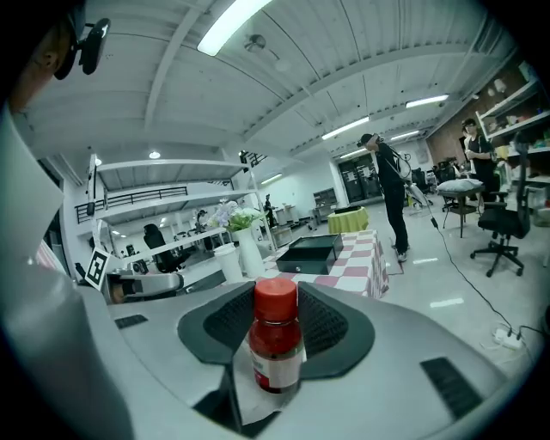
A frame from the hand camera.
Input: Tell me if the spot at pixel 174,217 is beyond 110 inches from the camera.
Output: Yes
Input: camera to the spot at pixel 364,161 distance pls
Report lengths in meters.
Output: 4.760 meters
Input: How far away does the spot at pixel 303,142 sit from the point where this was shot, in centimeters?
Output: 385.2 centimeters
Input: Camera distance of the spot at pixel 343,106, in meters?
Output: 2.210 meters
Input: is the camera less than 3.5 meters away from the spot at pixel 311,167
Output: No
